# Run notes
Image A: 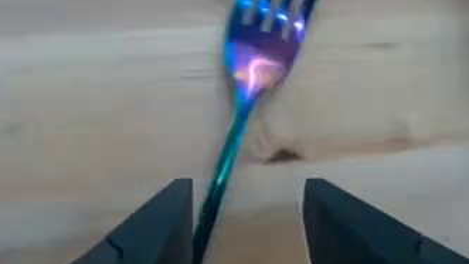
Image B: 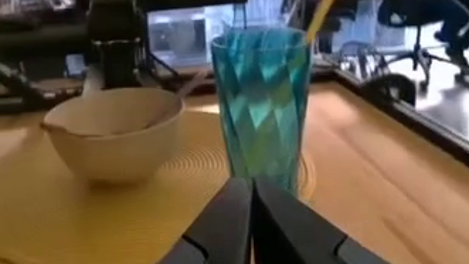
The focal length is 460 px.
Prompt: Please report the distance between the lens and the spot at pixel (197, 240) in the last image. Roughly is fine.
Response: ~7 centimetres

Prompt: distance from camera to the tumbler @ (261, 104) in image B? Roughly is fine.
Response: ~34 centimetres

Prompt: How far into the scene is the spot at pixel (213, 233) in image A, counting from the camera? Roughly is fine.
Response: ~13 centimetres

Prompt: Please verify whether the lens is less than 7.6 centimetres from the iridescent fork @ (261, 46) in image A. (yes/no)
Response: No

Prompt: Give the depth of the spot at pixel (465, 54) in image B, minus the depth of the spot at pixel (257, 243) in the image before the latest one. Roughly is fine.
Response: 324 centimetres

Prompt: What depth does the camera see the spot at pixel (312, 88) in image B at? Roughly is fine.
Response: ~74 centimetres

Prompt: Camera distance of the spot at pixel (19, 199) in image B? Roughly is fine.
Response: ~44 centimetres

